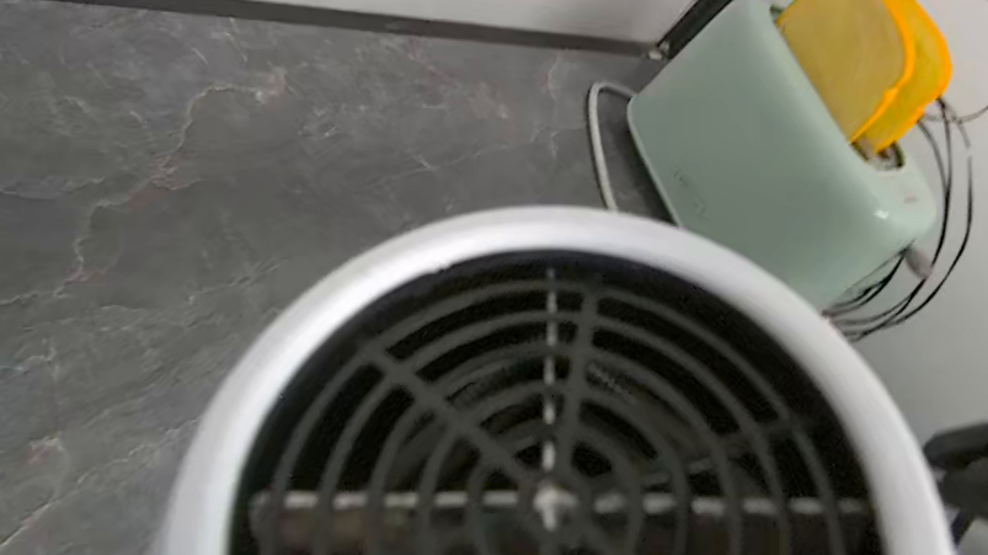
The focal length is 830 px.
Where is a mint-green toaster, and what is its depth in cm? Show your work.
Pixel: (760, 175)
Edges: (674, 58), (871, 275)
Apparent span = √((871 − 674)² + (275 − 58)²) = 293 px
Physical span ≈ 22.2 cm
Distance from the camera = focal length × physical span ÷ apparent span = 830 × 22.2 ÷ 293 = 62.9 cm
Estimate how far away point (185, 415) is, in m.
0.38
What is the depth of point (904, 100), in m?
0.60
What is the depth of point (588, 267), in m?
0.09
